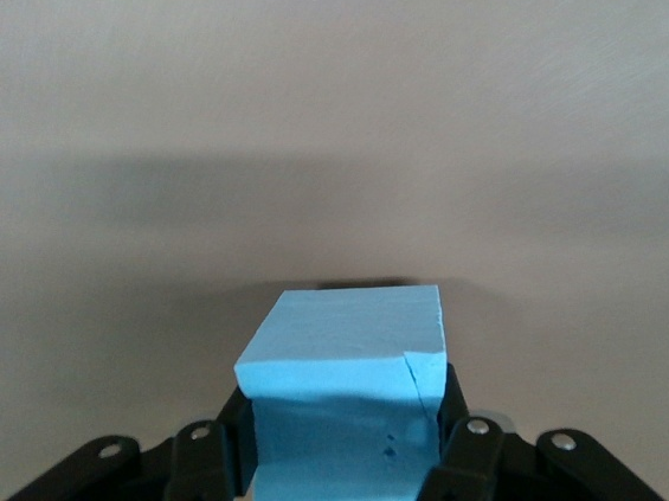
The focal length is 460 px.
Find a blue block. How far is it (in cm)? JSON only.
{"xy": [340, 371], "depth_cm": 13.0}
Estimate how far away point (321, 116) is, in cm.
18.8
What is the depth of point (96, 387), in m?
0.219
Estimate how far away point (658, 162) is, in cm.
18.4
